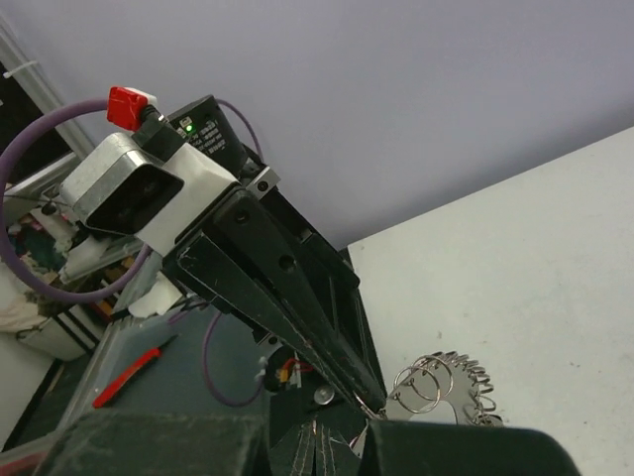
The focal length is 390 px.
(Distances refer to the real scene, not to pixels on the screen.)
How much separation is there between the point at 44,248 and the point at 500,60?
116.71 inches

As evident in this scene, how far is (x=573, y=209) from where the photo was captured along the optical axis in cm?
61.0

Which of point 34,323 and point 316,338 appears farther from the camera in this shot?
point 34,323

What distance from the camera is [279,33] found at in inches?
24.23

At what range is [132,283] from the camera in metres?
1.106

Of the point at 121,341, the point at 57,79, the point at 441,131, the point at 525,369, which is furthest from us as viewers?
the point at 121,341

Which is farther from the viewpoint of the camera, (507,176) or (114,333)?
(114,333)

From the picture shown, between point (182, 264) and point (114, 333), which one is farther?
point (114, 333)

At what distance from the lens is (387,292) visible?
0.642 metres

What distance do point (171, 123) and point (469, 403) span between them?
0.765 feet

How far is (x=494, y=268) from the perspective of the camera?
585 millimetres

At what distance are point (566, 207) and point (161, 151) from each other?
0.645 m

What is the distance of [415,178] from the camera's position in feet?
2.536

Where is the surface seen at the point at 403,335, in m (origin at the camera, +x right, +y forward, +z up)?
(0.127, 0.558, -0.142)

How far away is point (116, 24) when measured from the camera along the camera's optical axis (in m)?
0.586

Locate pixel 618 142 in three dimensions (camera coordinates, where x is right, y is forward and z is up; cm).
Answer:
(54.4, 69.0, 16.9)

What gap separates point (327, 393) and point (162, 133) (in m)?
0.439

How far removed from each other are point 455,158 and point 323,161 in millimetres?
259

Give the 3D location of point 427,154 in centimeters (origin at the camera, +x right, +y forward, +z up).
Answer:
(21.6, 74.9, 15.8)

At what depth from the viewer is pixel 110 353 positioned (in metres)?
0.862

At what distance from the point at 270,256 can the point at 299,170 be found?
568mm

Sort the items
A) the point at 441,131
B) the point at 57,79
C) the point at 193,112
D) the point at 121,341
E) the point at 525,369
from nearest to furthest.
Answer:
1. the point at 193,112
2. the point at 525,369
3. the point at 57,79
4. the point at 441,131
5. the point at 121,341

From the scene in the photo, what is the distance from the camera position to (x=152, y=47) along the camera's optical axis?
23.88 inches
